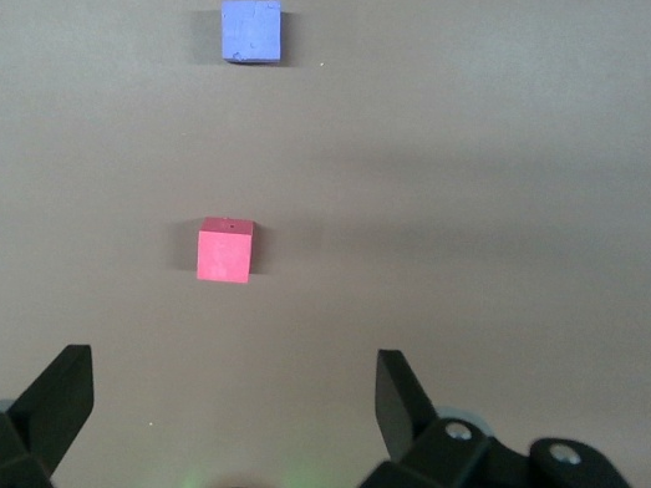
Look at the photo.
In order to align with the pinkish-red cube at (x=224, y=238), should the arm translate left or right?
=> Should be left.
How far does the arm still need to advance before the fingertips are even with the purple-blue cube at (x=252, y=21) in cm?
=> Around 35.5 cm forward.
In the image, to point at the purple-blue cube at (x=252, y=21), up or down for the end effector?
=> Looks like up.
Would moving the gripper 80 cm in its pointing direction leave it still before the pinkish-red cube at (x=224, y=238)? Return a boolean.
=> false
